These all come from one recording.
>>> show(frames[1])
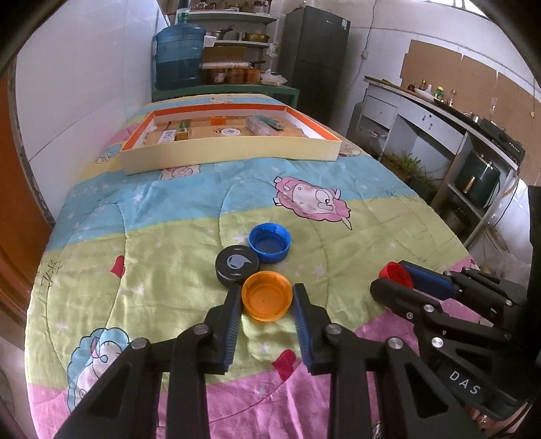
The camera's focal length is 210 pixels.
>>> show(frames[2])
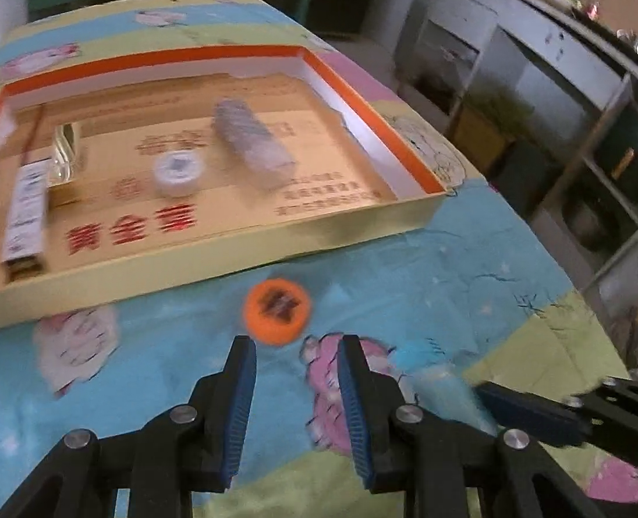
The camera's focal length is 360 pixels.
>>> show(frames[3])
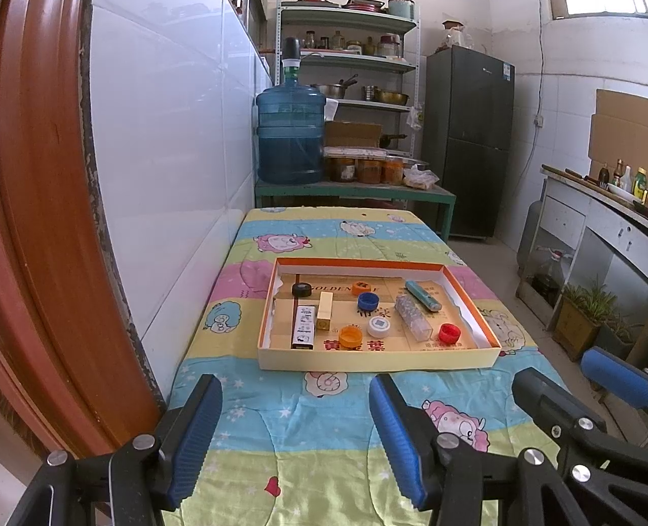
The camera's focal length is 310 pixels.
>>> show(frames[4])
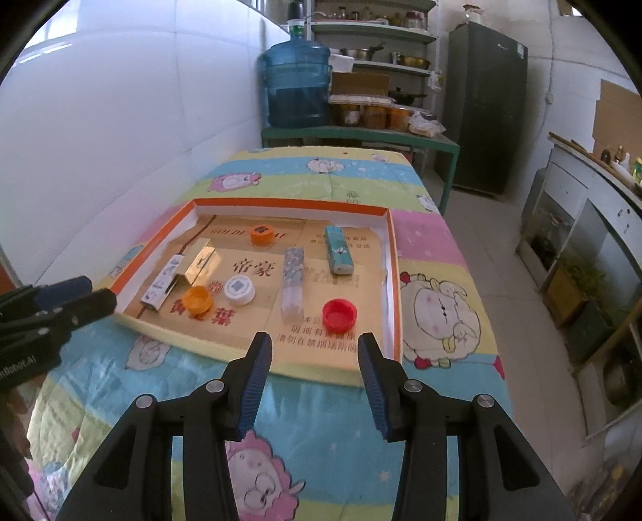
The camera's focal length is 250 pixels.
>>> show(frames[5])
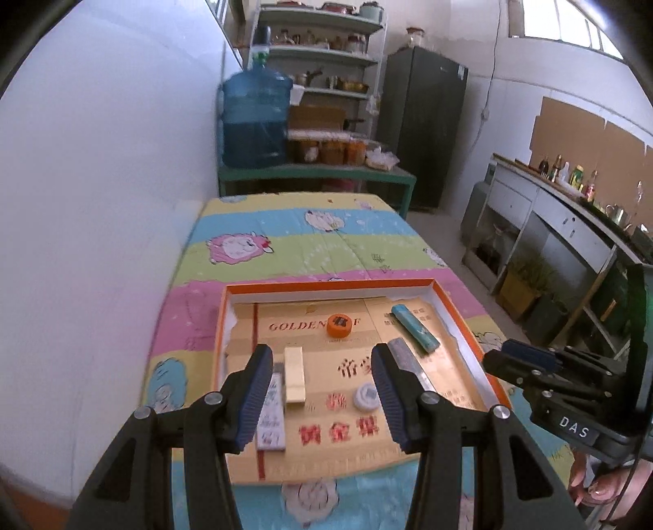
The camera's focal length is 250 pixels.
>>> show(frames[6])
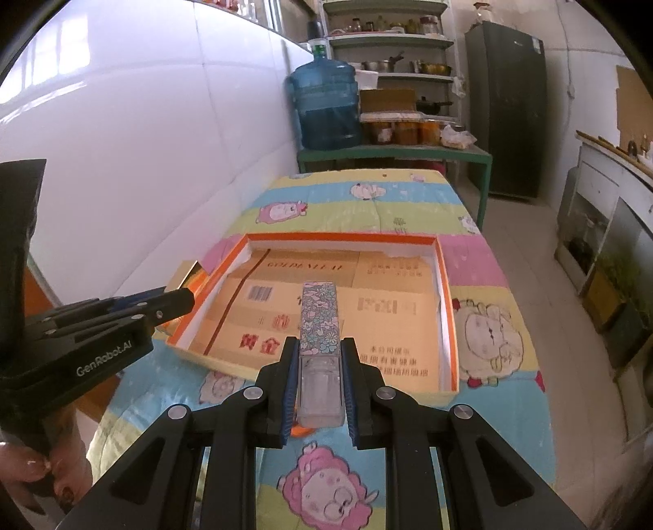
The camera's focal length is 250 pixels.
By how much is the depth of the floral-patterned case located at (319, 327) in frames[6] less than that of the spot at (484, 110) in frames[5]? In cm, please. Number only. 128
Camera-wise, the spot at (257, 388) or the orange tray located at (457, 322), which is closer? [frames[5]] spot at (257, 388)
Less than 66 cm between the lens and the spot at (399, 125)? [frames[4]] No.
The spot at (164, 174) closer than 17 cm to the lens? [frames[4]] No.
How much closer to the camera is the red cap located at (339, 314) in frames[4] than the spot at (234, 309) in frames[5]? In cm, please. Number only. 9
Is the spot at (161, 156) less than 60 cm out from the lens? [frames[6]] Yes.
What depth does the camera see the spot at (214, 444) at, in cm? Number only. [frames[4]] 5
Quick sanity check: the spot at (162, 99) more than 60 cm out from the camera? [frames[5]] No.
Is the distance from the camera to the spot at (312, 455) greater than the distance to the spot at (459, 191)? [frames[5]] No.
